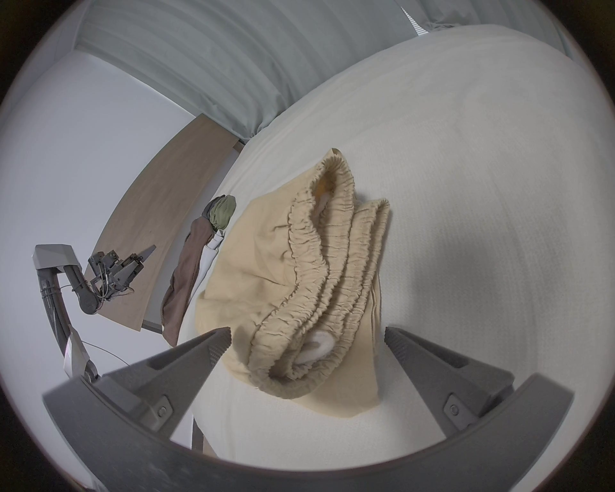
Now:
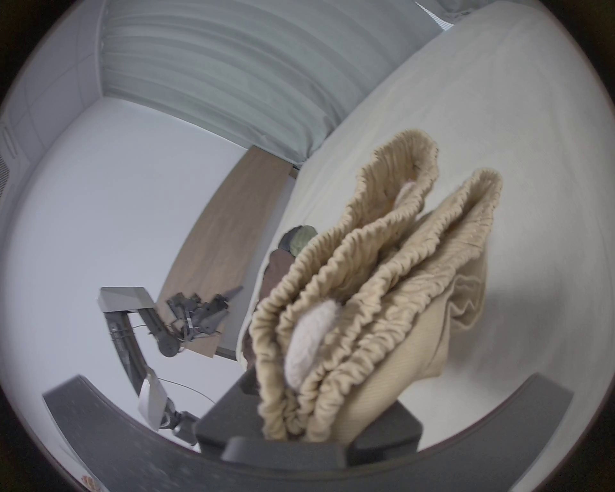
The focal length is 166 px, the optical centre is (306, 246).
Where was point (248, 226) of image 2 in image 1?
[182, 195]
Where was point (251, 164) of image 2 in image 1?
[196, 132]
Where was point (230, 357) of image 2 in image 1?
[154, 330]
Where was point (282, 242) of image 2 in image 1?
[205, 211]
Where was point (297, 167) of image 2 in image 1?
[243, 142]
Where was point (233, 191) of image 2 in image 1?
[171, 158]
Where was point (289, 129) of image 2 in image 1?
[241, 102]
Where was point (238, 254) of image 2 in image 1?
[168, 224]
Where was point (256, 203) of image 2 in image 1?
[193, 173]
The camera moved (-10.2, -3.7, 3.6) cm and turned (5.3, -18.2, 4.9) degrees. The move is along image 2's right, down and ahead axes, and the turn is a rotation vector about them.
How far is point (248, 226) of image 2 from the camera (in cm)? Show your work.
Same point in image 1: (182, 195)
Lens distortion: too large to triangulate
Estimated depth ≈ 102.2 cm
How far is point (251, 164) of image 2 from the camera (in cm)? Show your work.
Same point in image 1: (196, 132)
Lens distortion: too large to triangulate
Estimated depth ≈ 116.7 cm
